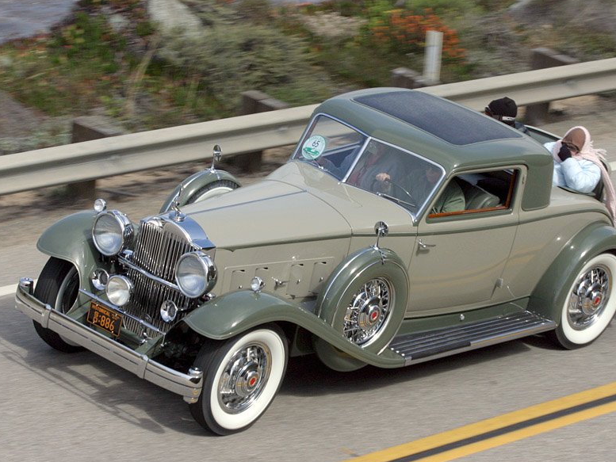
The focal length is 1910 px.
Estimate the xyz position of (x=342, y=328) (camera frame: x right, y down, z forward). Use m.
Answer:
(0.20, 0.57, 11.21)

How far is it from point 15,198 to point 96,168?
1.33 metres

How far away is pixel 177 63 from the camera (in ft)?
75.7

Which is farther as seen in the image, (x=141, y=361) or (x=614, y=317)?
(x=614, y=317)

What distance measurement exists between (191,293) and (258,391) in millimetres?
711

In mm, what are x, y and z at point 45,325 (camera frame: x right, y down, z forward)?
(-1514, 544, 11032)

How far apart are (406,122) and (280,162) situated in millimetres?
7049

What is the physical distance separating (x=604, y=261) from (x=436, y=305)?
162cm

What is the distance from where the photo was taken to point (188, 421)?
10.8m

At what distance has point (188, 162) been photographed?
60.3ft

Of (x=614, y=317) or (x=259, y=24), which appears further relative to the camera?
(x=259, y=24)

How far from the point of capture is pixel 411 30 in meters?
25.3

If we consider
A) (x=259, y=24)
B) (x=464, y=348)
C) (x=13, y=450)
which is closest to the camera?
(x=13, y=450)

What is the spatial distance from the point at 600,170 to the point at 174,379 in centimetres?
524

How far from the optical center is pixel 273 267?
1112cm

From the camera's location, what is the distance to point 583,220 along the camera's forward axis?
13.5 m

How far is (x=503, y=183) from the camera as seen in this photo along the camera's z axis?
505 inches

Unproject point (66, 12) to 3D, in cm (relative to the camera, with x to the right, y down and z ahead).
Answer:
(-403, -366, 3203)

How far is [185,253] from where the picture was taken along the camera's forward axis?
34.9 feet

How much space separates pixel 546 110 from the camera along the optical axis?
21690 millimetres

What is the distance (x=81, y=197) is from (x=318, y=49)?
8.68 metres

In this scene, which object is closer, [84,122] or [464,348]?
[464,348]

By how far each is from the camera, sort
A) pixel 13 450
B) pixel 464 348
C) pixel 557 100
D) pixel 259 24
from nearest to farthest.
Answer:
pixel 13 450 < pixel 464 348 < pixel 557 100 < pixel 259 24
